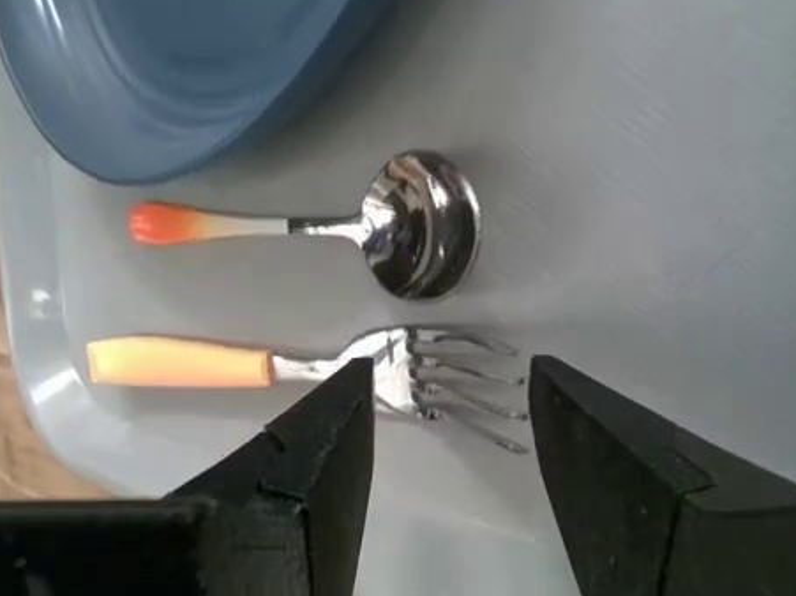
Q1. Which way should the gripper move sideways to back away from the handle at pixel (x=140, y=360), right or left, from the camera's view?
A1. right

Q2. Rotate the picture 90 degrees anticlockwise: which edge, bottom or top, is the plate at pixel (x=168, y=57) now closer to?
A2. bottom

